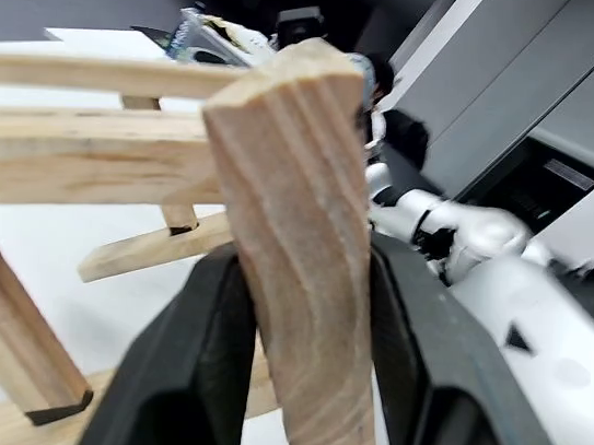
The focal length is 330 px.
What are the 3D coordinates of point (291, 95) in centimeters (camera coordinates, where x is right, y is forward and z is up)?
(-0.1, 6.4, 2.4)

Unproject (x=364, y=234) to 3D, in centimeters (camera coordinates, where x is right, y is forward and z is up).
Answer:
(1.5, 7.3, -0.3)

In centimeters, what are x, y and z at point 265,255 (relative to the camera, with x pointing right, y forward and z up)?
(-0.7, 7.2, -0.7)

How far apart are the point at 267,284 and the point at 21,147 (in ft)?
0.229

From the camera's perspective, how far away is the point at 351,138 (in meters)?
0.067

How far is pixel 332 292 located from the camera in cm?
7.5

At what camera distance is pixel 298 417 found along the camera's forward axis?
88mm

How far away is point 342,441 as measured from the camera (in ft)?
0.301

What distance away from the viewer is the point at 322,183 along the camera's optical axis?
6.9 cm

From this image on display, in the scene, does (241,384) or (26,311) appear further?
(26,311)

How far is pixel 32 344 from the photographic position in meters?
0.118

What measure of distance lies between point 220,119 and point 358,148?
2.8 cm

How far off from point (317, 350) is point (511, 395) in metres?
0.041

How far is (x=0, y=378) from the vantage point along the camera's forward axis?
118mm

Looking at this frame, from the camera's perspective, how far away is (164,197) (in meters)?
0.090

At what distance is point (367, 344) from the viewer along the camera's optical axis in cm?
8.0

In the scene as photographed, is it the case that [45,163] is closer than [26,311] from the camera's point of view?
Yes

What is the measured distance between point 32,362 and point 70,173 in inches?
3.31

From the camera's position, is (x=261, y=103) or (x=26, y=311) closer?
(x=261, y=103)

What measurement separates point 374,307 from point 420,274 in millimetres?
15
